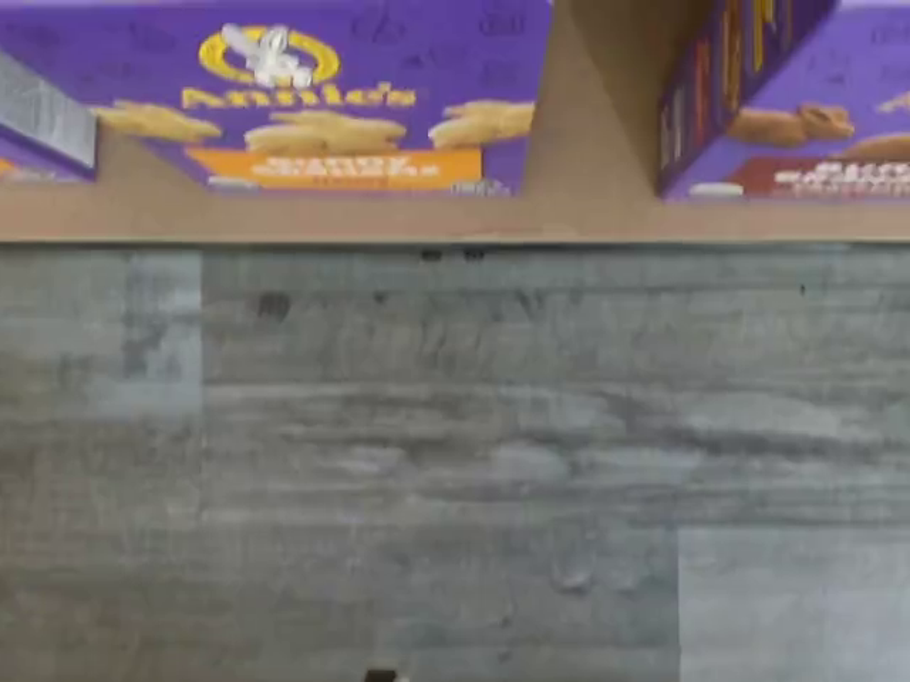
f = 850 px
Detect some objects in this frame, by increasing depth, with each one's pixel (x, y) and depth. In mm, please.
1. purple cracker box: [357, 95]; 239 mm
2. purple cracker box: [771, 98]; 242 mm
3. purple cracker box: [44, 135]; 337 mm

